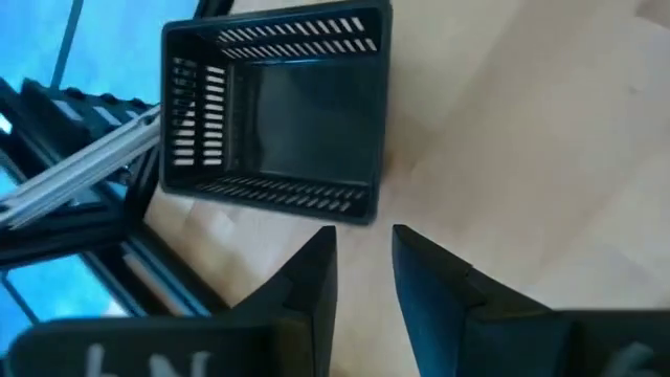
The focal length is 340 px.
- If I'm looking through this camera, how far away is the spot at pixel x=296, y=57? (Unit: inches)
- 9.3 in
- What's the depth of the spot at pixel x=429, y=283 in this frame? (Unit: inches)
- 3.1 in
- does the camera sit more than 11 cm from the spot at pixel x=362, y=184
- Yep
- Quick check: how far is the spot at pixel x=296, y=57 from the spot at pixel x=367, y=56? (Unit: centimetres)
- 5.2 cm
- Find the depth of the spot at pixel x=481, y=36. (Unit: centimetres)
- 19.4 cm
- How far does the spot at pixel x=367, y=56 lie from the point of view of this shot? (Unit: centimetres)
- 21.7 cm
